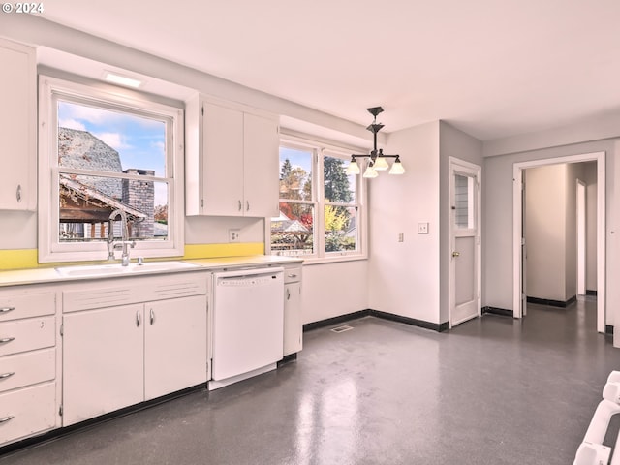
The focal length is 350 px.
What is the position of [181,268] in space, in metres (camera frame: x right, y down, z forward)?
(-0.92, 0.26, 2.53)

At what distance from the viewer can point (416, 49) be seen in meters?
2.56

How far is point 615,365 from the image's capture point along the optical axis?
3160 mm

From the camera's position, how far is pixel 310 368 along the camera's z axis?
3131 mm

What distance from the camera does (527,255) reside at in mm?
5852

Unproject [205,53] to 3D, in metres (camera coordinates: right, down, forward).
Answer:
(-0.79, -1.35, 2.66)

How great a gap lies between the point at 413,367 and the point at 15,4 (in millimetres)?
3847

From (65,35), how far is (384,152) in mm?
3631

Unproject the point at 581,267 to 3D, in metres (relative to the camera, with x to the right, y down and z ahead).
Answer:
(4.83, 0.63, 6.27)

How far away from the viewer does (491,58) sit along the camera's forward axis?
2.68 meters

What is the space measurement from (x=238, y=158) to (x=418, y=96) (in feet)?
6.02

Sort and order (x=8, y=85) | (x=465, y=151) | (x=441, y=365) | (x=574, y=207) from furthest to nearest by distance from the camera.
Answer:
(x=574, y=207), (x=465, y=151), (x=441, y=365), (x=8, y=85)

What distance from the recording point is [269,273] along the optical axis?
2996 millimetres

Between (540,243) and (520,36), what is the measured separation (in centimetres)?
428

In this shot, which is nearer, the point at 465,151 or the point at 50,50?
the point at 50,50

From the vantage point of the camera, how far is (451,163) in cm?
439

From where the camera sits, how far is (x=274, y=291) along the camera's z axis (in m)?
3.02

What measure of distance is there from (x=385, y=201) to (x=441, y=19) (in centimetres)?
276

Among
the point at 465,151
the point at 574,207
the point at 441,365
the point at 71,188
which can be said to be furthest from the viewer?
the point at 574,207

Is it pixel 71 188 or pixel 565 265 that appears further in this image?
pixel 565 265

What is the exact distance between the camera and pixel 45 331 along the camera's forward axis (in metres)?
2.01

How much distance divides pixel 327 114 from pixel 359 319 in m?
2.68

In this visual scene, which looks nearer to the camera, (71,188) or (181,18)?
(181,18)
